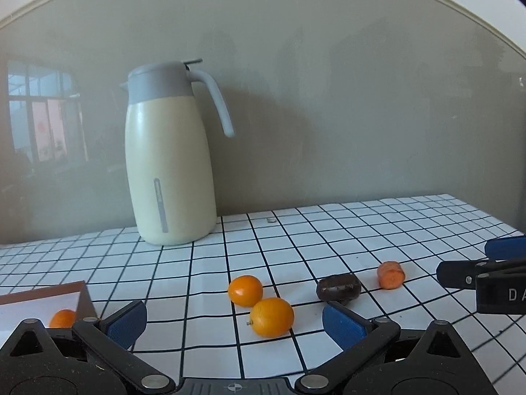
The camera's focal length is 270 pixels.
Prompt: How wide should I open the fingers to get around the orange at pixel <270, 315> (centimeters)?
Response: About 3.6 cm

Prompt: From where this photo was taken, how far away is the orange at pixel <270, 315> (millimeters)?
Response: About 209 mm

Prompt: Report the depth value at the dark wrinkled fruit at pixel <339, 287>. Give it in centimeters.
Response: About 23.0 cm

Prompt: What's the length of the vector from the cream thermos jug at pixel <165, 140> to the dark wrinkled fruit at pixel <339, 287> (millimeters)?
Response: About 282 mm

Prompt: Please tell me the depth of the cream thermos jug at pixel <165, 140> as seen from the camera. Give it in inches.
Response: About 13.5 in

